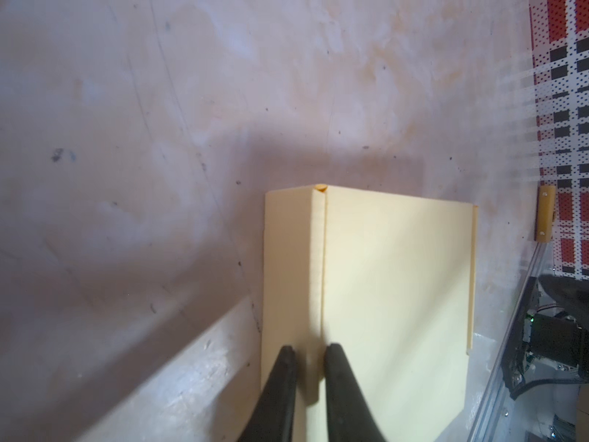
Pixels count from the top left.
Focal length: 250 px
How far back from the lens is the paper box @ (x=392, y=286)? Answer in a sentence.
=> The camera sees the paper box @ (x=392, y=286) at a depth of 4.6 inches.
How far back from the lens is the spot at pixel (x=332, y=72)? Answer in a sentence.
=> The camera sees the spot at pixel (x=332, y=72) at a depth of 5.7 inches.
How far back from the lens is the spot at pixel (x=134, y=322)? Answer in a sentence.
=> The camera sees the spot at pixel (x=134, y=322) at a depth of 3.8 inches.
